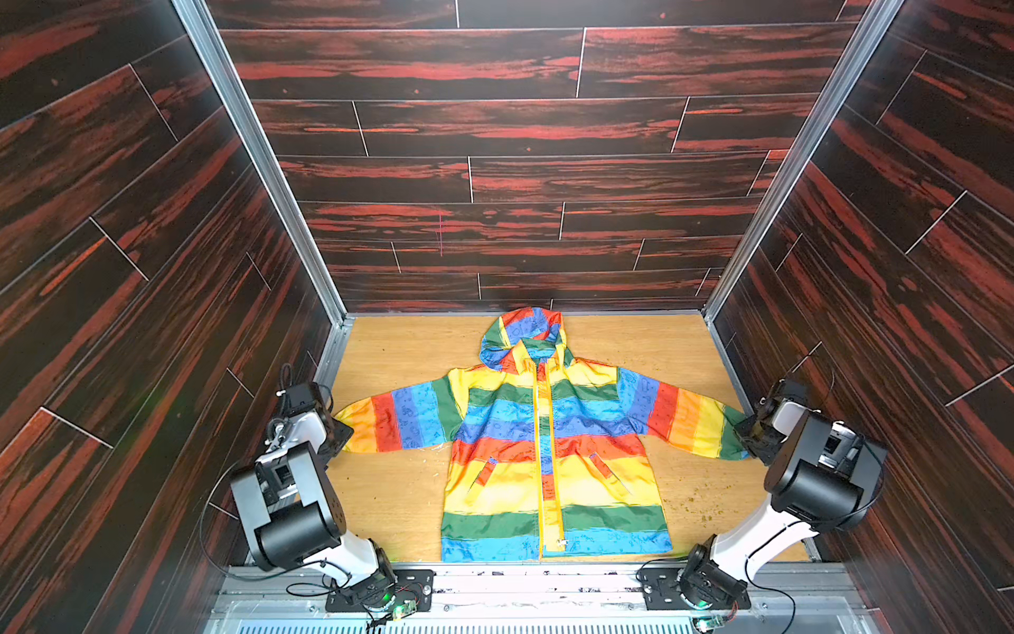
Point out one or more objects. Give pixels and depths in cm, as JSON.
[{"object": "rainbow striped zip jacket", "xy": [542, 446], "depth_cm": 94.4}]
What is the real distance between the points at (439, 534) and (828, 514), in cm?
65.9
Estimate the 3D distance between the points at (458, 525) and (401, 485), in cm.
16.9
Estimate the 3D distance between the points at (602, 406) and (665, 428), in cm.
16.0
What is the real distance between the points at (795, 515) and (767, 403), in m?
0.261
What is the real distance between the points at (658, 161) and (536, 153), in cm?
28.3
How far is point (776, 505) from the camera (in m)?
0.516
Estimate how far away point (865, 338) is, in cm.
71.7
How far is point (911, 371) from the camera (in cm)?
63.6
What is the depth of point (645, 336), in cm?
117.0
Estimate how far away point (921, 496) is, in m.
0.625
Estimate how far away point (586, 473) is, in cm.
89.7
